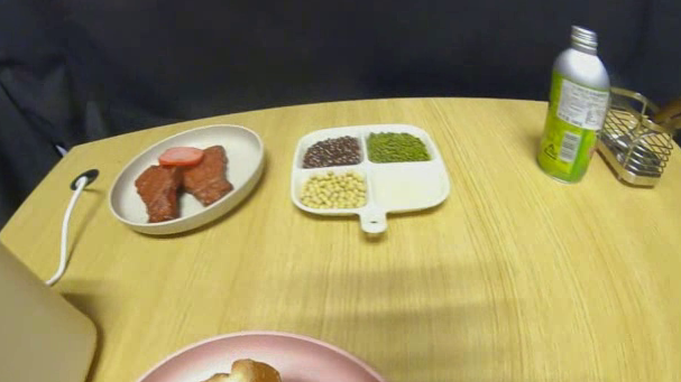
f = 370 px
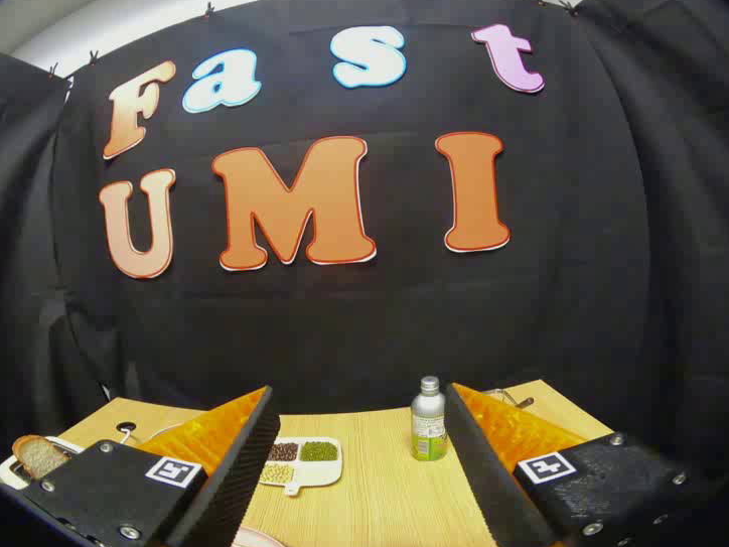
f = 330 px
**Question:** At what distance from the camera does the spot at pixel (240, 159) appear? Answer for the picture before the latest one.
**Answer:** 0.437 metres

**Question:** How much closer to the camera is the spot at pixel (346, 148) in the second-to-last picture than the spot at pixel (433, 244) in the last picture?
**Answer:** 0.271 metres

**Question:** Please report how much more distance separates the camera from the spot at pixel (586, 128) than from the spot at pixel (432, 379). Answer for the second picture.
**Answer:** 0.172 metres

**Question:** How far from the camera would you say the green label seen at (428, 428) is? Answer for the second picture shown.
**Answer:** 0.435 metres

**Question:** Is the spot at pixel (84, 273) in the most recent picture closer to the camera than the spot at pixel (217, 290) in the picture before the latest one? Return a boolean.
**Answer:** False

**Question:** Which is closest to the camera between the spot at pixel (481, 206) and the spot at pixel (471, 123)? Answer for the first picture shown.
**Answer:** The spot at pixel (481, 206)

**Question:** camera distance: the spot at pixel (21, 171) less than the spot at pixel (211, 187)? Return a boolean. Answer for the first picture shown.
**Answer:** False

